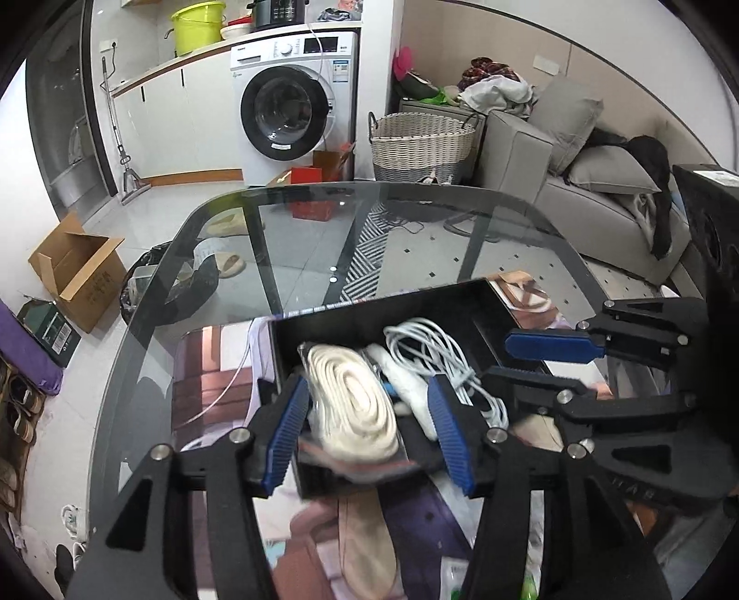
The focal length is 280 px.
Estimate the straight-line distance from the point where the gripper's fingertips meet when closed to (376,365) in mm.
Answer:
85

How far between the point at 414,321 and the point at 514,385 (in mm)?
115

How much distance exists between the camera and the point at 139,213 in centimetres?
131.4

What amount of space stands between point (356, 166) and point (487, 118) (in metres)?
0.758

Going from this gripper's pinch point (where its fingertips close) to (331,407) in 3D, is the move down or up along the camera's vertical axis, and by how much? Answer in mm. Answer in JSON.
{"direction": "down", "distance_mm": 32}

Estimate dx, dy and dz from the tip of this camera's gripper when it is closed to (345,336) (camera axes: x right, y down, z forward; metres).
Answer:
(-0.017, -0.012, 0.088)

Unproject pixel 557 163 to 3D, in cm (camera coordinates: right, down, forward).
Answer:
(84.9, -64.5, 94.1)

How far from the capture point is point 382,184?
50.0 centimetres

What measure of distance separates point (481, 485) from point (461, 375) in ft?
0.511

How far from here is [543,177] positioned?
92.7cm

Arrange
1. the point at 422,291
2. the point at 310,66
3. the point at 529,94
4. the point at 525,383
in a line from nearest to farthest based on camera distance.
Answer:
the point at 525,383 → the point at 422,291 → the point at 310,66 → the point at 529,94

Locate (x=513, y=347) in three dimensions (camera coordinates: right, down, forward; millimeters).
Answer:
(85, 24, 150)

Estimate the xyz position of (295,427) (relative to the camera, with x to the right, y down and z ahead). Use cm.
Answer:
(-2.7, 4.5, 9.6)

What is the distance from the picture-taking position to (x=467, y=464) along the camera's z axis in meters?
0.068

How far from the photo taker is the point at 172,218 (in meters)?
1.251

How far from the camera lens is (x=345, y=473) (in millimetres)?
142

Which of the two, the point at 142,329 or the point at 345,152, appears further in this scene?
the point at 345,152

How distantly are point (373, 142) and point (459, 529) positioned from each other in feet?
3.696

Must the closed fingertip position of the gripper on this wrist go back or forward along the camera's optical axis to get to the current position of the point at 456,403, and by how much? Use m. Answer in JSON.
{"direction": "back", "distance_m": 0.034}

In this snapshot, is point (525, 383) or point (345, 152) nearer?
point (525, 383)

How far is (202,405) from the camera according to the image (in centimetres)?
21.3

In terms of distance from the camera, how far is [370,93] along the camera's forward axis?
100.4 centimetres

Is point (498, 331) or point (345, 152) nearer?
point (498, 331)

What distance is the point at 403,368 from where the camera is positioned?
21.2 cm

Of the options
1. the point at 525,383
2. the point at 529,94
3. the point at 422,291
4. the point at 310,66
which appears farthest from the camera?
the point at 529,94

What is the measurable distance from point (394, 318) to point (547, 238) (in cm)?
42.8

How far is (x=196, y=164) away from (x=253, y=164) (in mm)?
547
